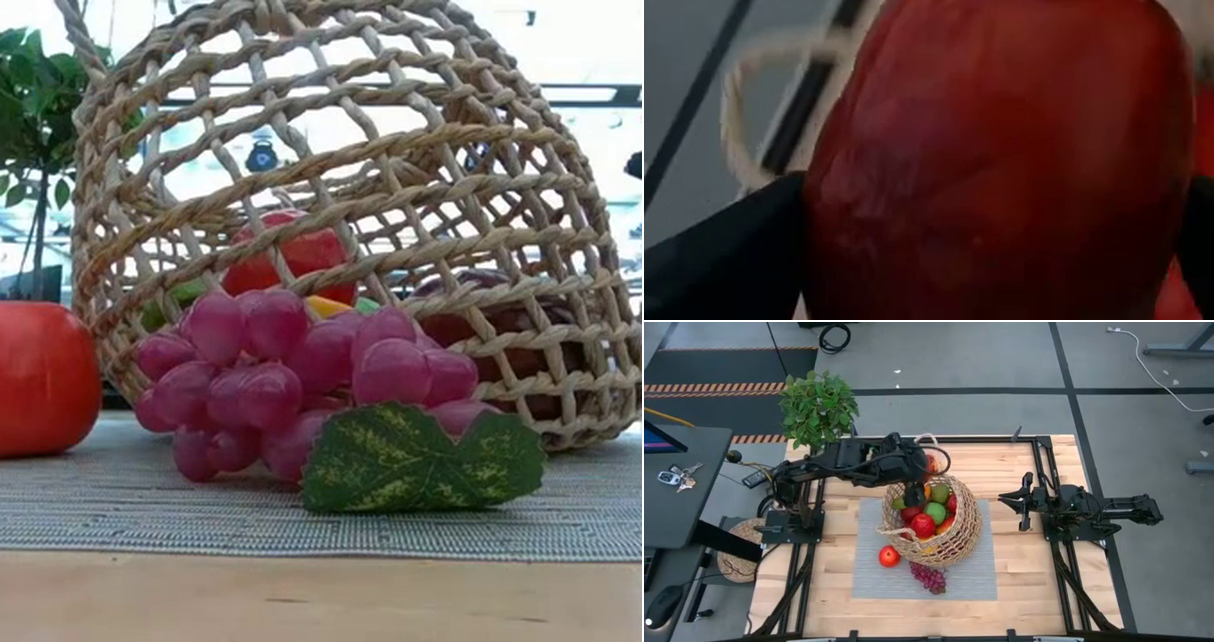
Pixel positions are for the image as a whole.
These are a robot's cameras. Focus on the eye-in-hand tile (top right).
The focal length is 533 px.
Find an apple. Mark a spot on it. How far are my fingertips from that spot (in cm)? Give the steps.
Where the fingertips would meet: at (999, 201), depth: about 11.0 cm
Apple: at (993, 178), depth: about 7.7 cm
Forward = object depth - fingertip depth = 7.7 - 11.0 = -3.3 cm
Right of the fingertips: about -0.4 cm
Down from the fingertips: about -0.9 cm
Straight-line distance = sqrt(forward^2 + right^2 + down^2) = sqrt((-3.3)^2 + (-0.4)^2 + (-0.9)^2) = 3.4 cm
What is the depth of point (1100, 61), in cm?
8.0
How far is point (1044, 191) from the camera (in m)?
0.077
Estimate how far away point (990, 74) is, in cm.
7.9
